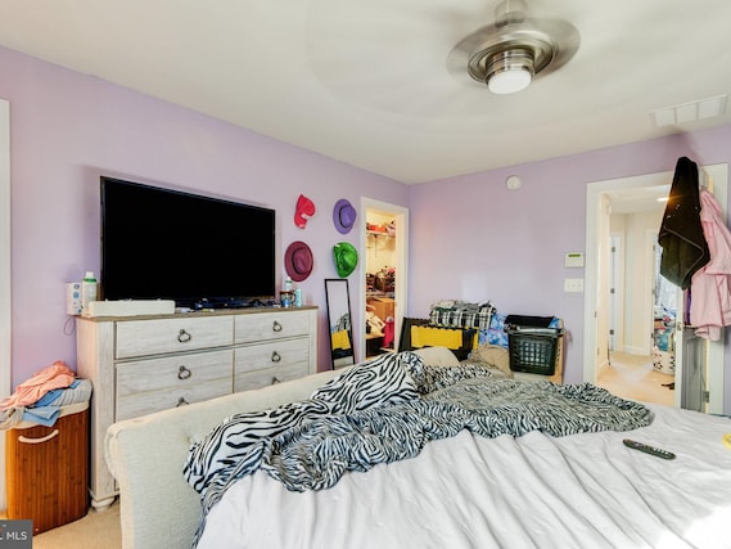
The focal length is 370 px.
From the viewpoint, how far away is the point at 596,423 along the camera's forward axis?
143cm

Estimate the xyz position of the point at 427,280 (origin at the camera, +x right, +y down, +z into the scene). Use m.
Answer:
(0.74, 0.08, 4.52)

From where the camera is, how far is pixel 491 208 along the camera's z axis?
4055 mm

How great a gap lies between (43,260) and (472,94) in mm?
2671

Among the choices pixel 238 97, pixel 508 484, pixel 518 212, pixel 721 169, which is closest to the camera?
pixel 508 484

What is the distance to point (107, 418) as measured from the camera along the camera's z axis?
1.87 meters

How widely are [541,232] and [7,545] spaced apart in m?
4.16

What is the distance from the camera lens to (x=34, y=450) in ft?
5.67

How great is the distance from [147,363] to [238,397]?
36.5 inches

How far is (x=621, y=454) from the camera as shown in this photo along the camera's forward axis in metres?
1.23

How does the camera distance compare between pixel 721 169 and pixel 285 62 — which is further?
pixel 721 169

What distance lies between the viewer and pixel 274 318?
263cm

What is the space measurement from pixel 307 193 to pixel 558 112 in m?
2.09

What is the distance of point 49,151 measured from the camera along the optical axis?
2.02 metres

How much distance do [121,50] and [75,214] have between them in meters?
0.94

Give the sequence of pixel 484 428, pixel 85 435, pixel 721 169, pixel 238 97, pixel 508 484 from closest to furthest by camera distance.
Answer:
pixel 508 484, pixel 484 428, pixel 85 435, pixel 238 97, pixel 721 169

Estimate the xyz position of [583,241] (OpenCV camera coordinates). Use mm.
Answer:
(2011, -309, 3479)

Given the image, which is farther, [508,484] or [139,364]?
[139,364]

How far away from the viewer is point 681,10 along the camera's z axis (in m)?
1.62

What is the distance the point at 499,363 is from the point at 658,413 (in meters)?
1.89

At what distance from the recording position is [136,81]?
2231 mm

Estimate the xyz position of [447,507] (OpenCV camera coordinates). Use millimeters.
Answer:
(202, 574, 922)

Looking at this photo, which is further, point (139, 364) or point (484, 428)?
point (139, 364)
